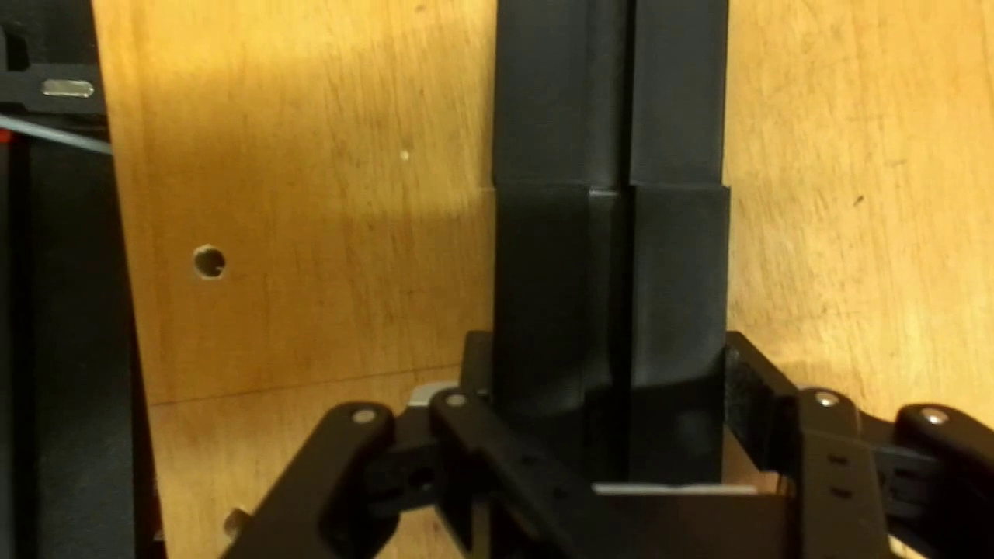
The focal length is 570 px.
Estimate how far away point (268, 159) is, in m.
0.17
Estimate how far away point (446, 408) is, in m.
0.12
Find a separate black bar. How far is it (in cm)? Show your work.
Pixel: (681, 26)
Opposite edges: (633, 241), (727, 242)
Span in pixels = √((727 - 633)² + (242 - 241)²) = 94 px
Physical span ≈ 2.4 cm
Depth = focal length × physical span / span in pixels = 570 × 2.4 / 94 = 14.6 cm
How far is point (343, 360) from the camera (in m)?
0.17
